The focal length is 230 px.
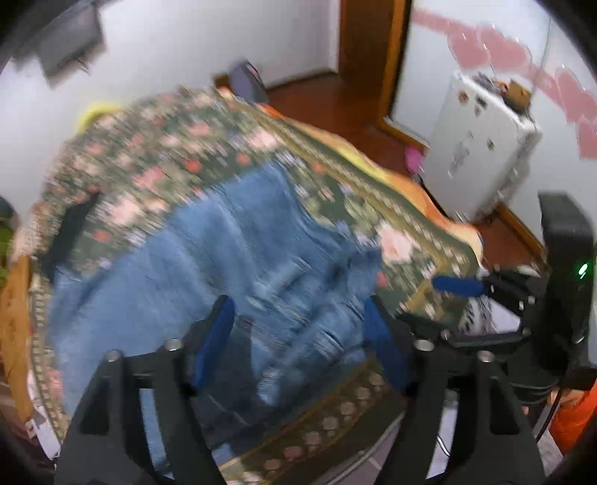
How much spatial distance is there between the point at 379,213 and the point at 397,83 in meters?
1.22

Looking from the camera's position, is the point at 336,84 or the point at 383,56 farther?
the point at 336,84

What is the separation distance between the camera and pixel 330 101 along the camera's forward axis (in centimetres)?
154.5

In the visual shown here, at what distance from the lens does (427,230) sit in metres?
0.28

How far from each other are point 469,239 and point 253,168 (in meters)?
0.36

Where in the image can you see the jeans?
(239, 269)

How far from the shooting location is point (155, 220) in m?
0.27

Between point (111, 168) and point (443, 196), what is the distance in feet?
3.98

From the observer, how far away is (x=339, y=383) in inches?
5.80

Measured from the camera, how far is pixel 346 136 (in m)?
1.27

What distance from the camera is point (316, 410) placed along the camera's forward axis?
13.1cm

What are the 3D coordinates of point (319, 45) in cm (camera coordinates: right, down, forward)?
(18.5, -183.9, 155.8)

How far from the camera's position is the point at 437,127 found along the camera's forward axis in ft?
2.45

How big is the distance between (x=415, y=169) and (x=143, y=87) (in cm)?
169.1

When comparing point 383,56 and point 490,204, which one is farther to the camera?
point 383,56

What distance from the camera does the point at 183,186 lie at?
1.030ft

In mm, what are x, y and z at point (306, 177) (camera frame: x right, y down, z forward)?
(10, -96, 331)
